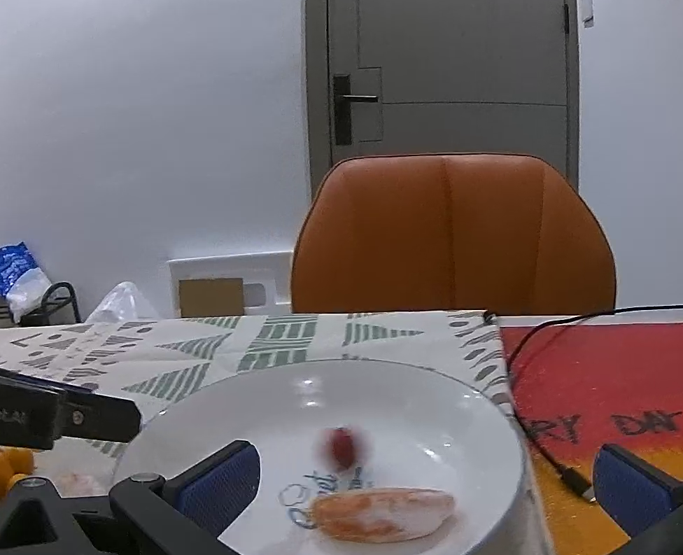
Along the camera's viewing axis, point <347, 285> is 74 centimeters out.
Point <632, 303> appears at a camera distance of 122 centimeters.
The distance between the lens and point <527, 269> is 77 centimeters.
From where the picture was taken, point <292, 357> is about 44 centimeters away.
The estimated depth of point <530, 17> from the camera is 150 centimeters.
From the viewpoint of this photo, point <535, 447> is 29 centimeters away.
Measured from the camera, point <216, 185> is 177 centimeters away.
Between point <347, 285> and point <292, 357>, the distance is 31 centimeters.
